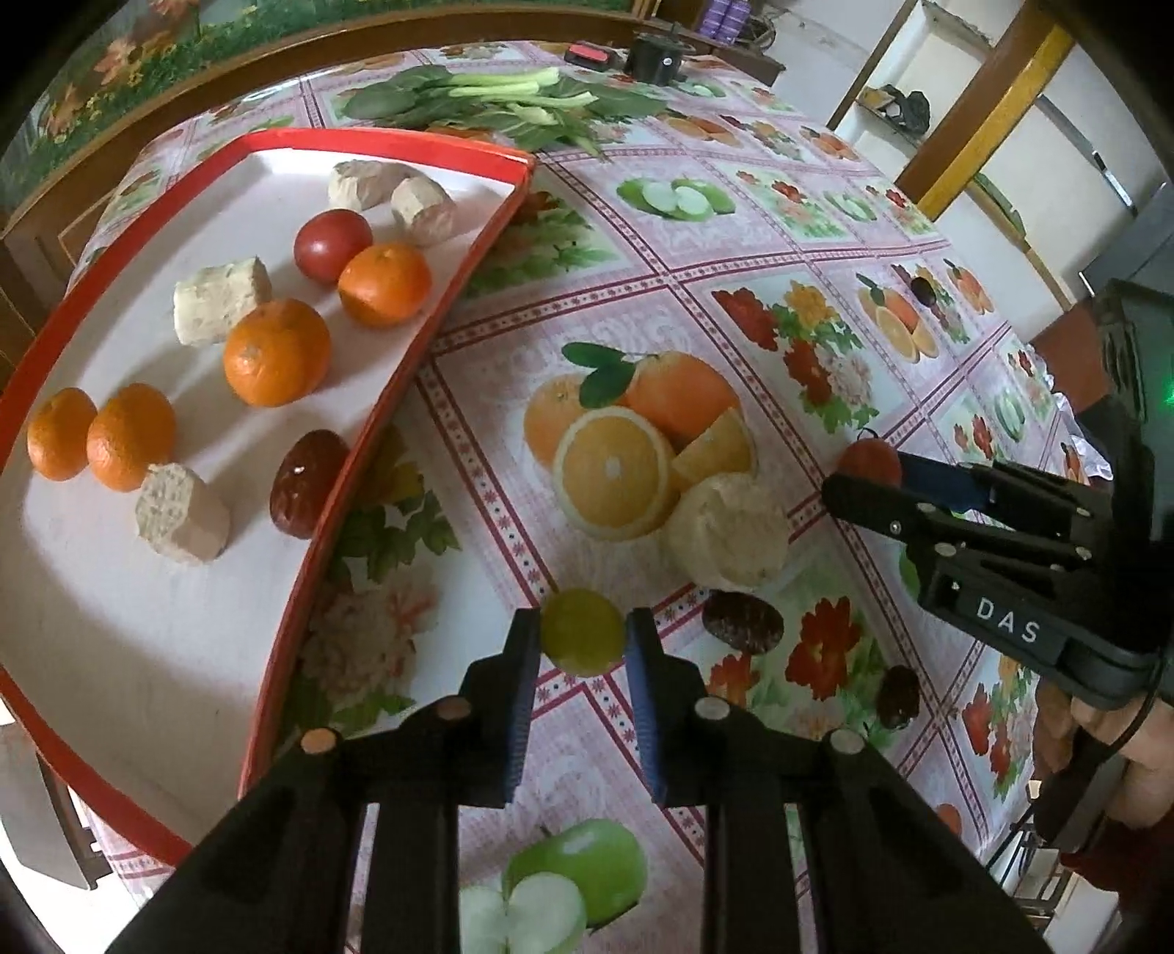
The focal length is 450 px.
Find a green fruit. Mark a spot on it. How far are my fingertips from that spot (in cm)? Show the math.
Where the fingertips would meet: at (579, 622), depth ≈ 13.1 cm
Green fruit: at (582, 630), depth ≈ 11.0 cm
Ahead = object depth - fingertip depth = 11.0 - 13.1 = -2.1 cm
Right of the fingertips ≈ 0.1 cm
Down from the fingertips ≈ -0.3 cm
Distance = sqrt(ahead^2 + right^2 + down^2) = sqrt((-2.1)^2 + 0.1^2 + (-0.3)^2) = 2.1 cm
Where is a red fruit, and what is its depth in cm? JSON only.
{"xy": [332, 245], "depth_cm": 12.5}
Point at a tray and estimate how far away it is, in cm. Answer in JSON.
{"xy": [353, 476], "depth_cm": 10.1}
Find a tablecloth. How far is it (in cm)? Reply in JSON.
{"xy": [734, 241], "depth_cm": 21.6}
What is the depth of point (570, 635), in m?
0.109
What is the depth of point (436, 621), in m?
0.122
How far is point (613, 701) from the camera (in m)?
0.125
